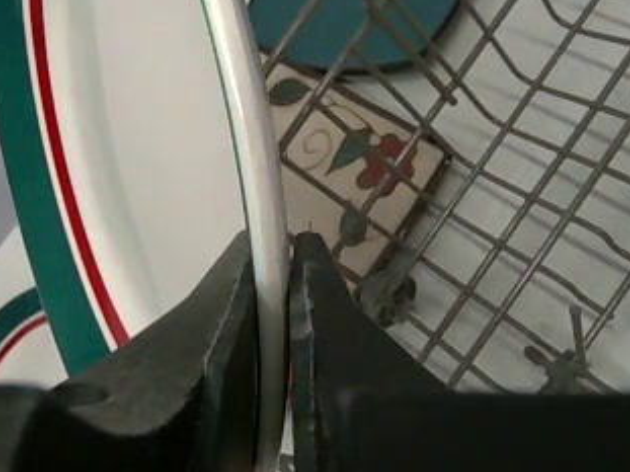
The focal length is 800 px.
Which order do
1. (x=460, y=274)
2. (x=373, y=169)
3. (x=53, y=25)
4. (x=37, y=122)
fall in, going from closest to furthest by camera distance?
(x=53, y=25) < (x=37, y=122) < (x=460, y=274) < (x=373, y=169)

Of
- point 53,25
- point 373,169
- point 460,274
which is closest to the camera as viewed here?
point 53,25

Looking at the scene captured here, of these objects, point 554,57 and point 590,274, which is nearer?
point 590,274

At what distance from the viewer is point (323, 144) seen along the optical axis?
1.733 ft

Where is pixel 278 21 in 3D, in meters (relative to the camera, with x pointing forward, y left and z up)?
(0.587, 0.027, 0.162)

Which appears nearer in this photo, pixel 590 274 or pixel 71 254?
pixel 71 254

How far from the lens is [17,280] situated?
66.4 cm

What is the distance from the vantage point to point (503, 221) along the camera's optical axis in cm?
45.6

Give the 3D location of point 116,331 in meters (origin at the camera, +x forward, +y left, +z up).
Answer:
(0.253, 0.062, -0.030)

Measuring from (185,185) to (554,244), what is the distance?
272 mm

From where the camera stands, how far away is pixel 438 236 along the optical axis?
1.554 ft

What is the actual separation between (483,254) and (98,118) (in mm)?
270

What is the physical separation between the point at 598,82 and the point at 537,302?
0.450ft

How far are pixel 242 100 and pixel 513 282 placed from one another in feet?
1.153

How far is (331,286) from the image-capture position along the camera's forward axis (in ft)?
0.375

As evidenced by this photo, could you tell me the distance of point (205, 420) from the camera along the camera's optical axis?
76mm

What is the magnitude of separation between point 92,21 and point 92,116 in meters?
0.032

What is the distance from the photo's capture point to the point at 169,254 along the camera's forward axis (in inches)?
8.93

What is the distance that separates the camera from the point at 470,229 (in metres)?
0.445

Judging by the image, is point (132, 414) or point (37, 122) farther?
point (37, 122)

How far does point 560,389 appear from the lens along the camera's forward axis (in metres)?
0.376

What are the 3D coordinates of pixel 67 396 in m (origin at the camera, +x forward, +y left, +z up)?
(0.075, 0.023, -0.015)

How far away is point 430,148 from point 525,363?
142mm
